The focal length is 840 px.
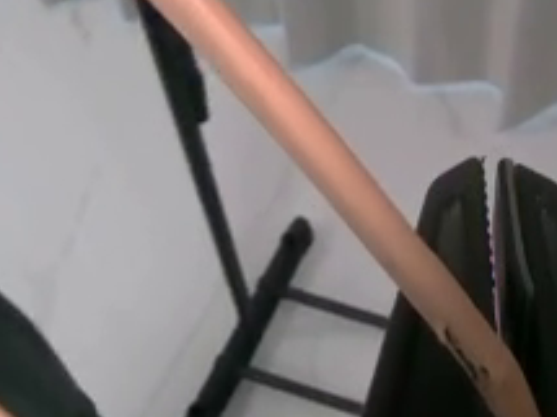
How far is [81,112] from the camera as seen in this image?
159.3cm

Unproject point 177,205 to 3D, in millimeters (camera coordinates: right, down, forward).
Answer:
(-163, -5, 1445)

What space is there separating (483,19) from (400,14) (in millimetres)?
151

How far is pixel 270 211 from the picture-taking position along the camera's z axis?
4.649 feet

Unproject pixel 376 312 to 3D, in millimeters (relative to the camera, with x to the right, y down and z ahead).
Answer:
(151, 158, 1274)

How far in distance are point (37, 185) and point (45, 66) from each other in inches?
11.39

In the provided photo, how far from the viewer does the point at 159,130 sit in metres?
1.548

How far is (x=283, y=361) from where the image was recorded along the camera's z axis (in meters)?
1.248

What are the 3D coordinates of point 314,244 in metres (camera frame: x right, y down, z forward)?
(0.061, 0.058, 1.367)

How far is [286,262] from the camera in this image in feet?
4.313

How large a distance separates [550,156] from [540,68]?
0.155 metres

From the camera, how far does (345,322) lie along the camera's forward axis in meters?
1.272

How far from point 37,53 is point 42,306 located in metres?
0.572

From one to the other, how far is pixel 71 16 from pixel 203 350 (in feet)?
2.658

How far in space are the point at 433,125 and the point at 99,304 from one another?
641 mm

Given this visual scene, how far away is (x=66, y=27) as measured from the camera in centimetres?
173.3

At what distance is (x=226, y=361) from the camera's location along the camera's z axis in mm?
1220

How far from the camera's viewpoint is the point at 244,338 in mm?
1243
